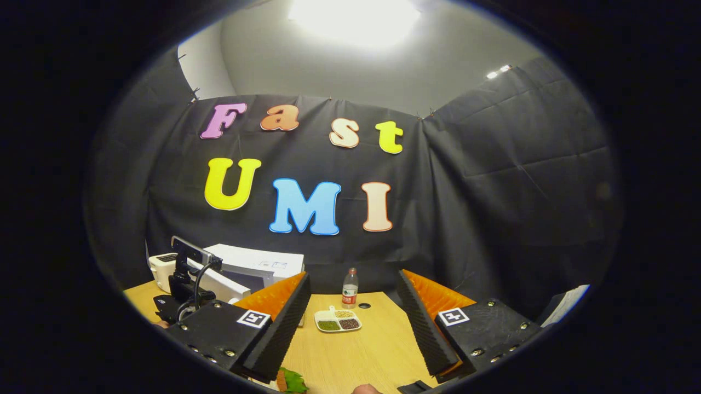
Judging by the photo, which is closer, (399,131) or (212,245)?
(212,245)

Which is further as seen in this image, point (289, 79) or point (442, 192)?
point (289, 79)

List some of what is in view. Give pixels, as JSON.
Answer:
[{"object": "worktop", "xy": [356, 355]}]

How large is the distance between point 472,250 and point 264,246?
1.007 metres

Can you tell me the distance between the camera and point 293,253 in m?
0.755

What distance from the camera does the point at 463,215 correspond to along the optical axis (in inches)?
31.02

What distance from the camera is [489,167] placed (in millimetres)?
656

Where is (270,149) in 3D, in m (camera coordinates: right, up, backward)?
(-0.430, 0.310, -0.827)

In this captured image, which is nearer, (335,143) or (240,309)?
(240,309)

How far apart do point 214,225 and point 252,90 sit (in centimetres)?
245.4

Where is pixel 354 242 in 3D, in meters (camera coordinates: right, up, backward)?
(0.013, -0.232, -0.841)

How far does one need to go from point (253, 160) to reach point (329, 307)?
0.847 meters

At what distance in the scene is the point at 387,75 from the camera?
1.655 m

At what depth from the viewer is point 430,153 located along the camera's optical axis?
40.57 inches

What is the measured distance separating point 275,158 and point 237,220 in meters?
0.398

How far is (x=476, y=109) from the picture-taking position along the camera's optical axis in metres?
0.693

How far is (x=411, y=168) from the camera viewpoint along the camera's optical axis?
100.6cm

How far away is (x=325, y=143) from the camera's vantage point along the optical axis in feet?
3.005
